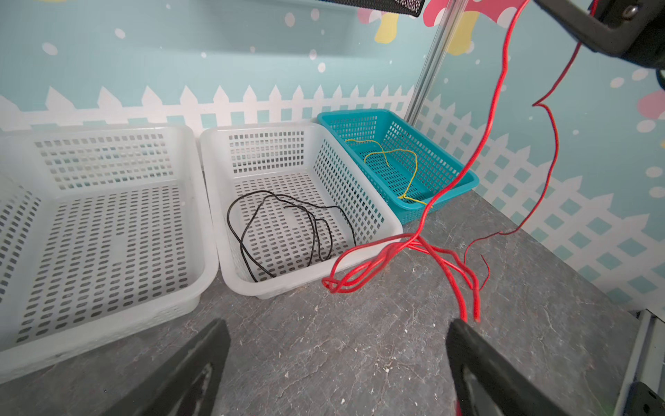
> What depth does the camera see the point at [81, 257] at?
A. 335 millimetres B. 113 millimetres C. 195 millimetres
A
> Distance of the point at [329, 326] from the lens?
A. 111 millimetres B. 195 millimetres C. 345 millimetres
C
> Which of the point at [210, 106] and the point at [400, 160] is at the front, depth-wise?
A. the point at [400, 160] B. the point at [210, 106]
B
> What's the range from the camera to the point at [124, 82]?
A. 397 millimetres B. 659 millimetres C. 239 millimetres
A
> How much distance separates the camera from the point at [494, 344]?
A. 377 millimetres B. 182 millimetres
A
